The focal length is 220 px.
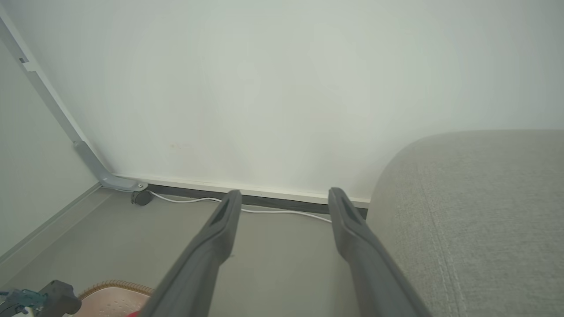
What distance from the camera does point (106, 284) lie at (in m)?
0.392

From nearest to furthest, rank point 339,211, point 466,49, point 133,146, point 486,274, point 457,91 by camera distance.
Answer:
point 339,211
point 486,274
point 466,49
point 457,91
point 133,146

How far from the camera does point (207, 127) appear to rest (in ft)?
1.995

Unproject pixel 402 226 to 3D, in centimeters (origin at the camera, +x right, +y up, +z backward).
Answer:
(12.7, -5.2, -22.5)

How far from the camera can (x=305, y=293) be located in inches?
19.46

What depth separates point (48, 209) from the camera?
69.5 centimetres

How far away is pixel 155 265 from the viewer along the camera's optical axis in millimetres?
603

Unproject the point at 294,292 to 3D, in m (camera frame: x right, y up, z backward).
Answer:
(0.031, -0.270, -0.499)

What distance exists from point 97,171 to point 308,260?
0.857 meters

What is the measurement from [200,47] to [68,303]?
50.2 centimetres

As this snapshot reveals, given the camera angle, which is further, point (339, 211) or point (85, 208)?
point (85, 208)

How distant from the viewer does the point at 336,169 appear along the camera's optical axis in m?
0.578

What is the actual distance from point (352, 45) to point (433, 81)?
0.540ft

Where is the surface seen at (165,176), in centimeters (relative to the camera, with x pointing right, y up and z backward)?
(-43.6, -0.3, -80.9)

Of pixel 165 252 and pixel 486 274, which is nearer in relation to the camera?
pixel 486 274

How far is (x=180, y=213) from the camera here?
0.765 m

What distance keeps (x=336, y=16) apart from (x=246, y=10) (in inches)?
6.71

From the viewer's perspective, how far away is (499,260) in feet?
0.466

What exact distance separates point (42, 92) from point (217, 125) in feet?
1.966

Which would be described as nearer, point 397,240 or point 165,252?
point 397,240

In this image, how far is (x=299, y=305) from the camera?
1.560ft

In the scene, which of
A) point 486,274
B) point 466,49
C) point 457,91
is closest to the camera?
point 486,274

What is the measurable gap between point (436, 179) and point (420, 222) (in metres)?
0.059
